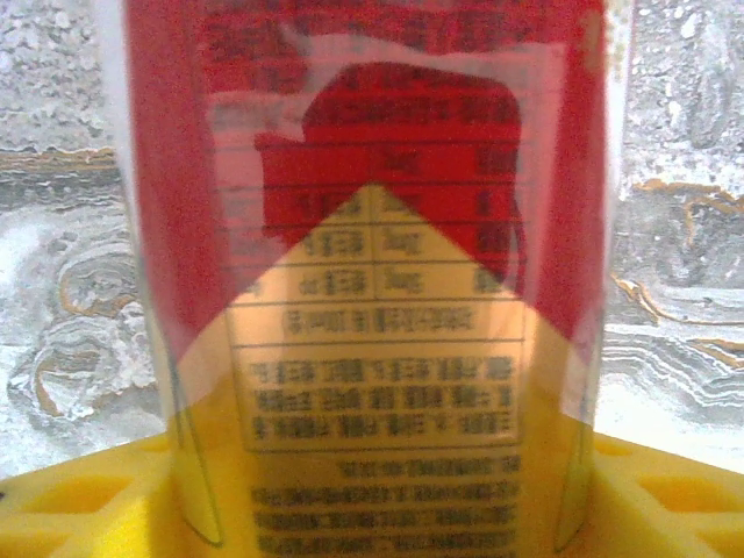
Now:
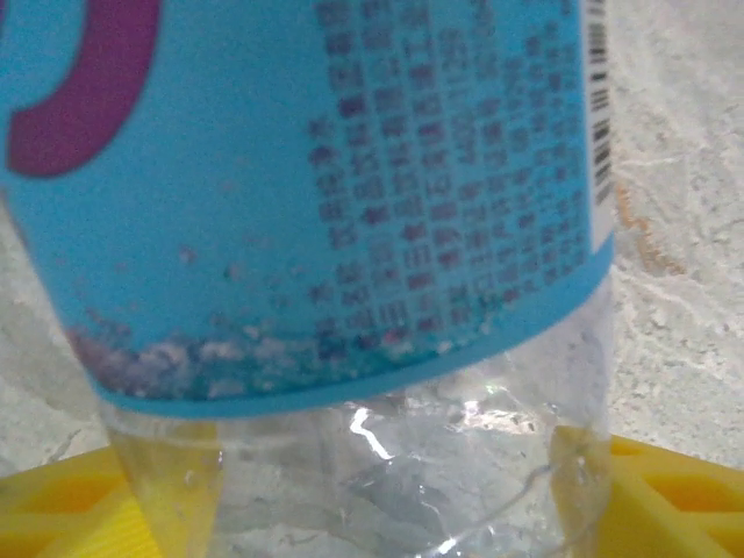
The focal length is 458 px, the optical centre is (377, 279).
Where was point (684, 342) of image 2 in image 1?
out of view
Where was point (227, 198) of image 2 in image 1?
out of view
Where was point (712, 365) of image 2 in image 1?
out of view
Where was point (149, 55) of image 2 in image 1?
out of view
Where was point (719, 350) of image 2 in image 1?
out of view
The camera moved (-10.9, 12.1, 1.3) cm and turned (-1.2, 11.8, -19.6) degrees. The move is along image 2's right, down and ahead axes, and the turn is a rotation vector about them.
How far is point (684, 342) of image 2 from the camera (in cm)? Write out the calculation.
Same point in image 1: out of view, so can't triangulate
Depth: about 12.9 cm
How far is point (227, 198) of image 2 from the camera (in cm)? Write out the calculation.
Same point in image 1: out of view, so can't triangulate
Depth: about 4.4 cm
